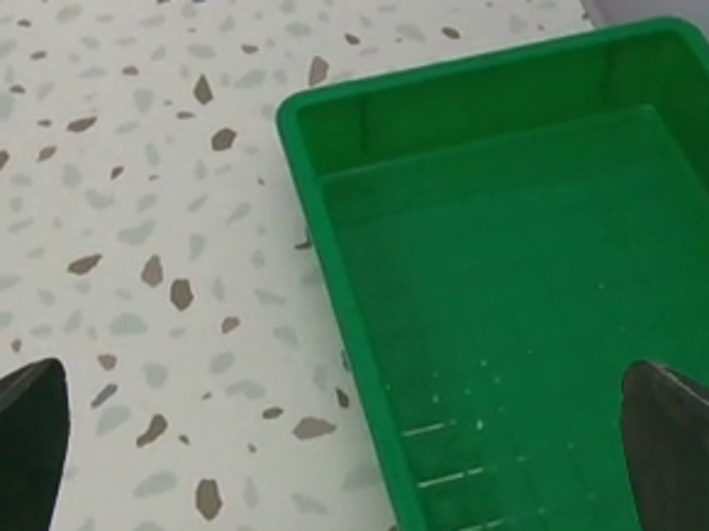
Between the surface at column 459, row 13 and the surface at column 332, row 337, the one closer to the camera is the surface at column 332, row 337.
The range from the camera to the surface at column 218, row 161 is 57.8 cm.
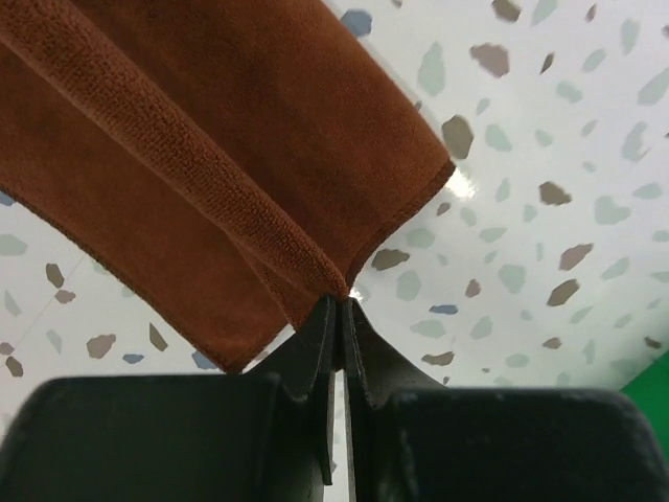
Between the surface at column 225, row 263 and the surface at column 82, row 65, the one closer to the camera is the surface at column 82, row 65.
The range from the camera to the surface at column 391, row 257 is 22.3 cm.
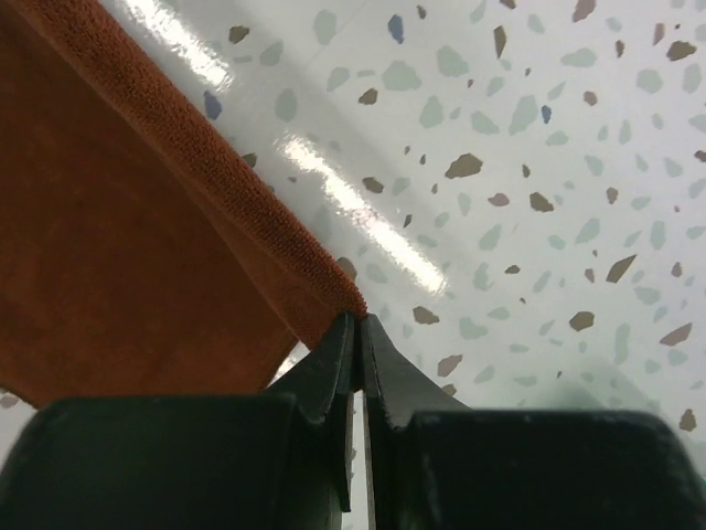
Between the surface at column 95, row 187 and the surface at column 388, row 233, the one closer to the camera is the surface at column 95, row 187.
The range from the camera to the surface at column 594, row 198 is 29.2 cm.
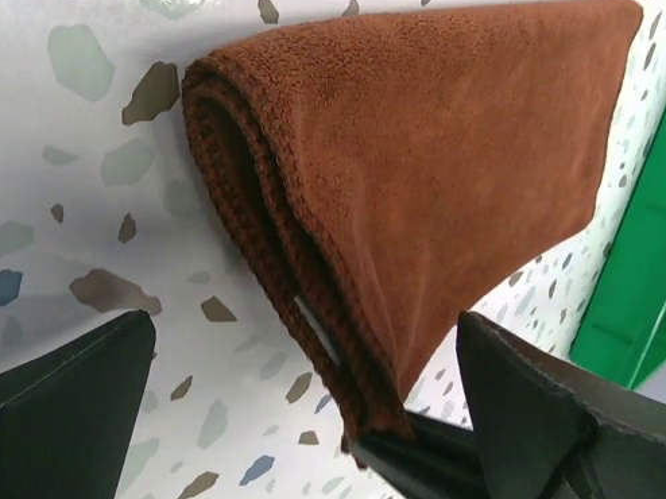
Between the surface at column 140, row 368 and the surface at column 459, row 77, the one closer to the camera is the surface at column 140, row 368.
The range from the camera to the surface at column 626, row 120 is 40.0 cm.
